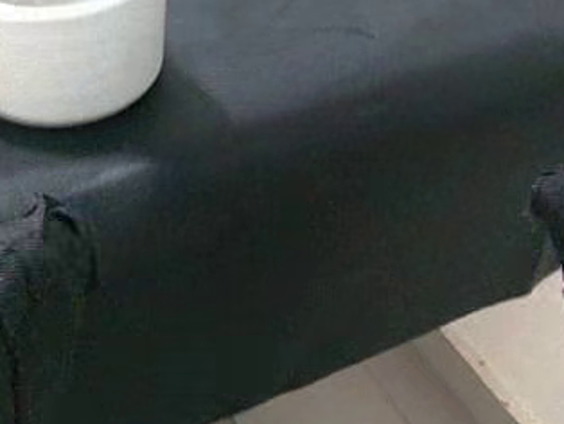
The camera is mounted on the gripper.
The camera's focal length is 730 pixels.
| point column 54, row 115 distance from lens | 18 centimeters |
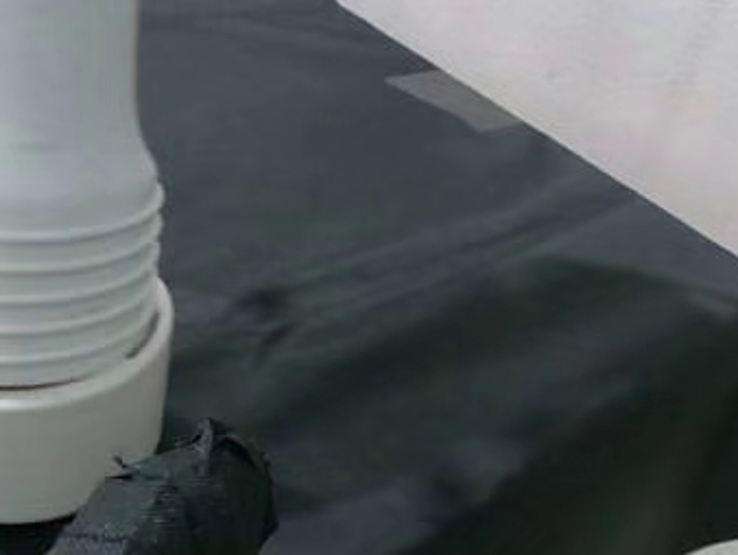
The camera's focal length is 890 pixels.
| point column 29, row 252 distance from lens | 17 centimeters |
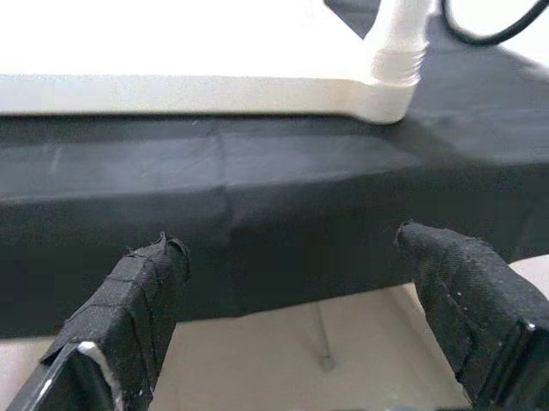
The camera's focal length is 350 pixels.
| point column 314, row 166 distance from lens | 22 centimeters |
